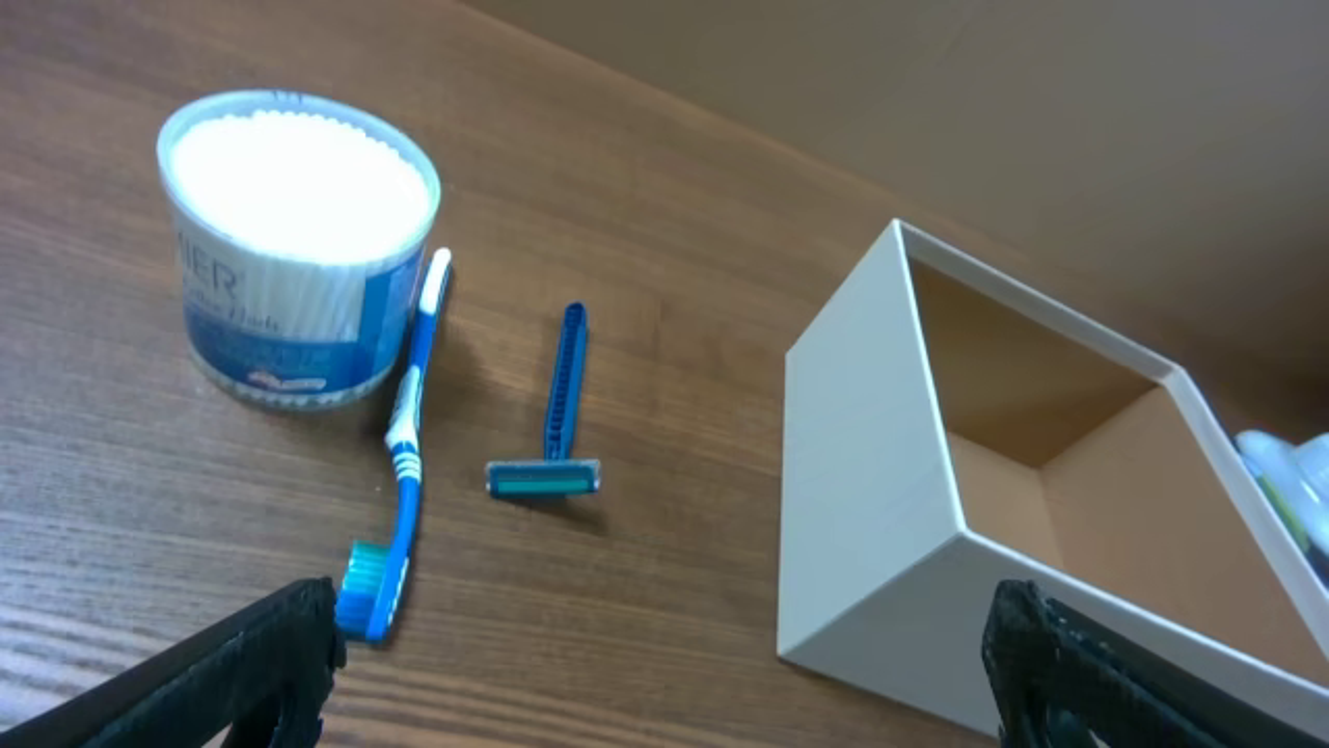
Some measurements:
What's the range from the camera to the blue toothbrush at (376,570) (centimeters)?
roughly 21.7 cm
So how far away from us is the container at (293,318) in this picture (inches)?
roughly 8.4 in
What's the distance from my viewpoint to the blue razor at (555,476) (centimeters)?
roughly 25.7 cm
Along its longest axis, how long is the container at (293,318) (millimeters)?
roughly 108 mm
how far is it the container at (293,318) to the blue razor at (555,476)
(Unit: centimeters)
roughly 10.4 cm
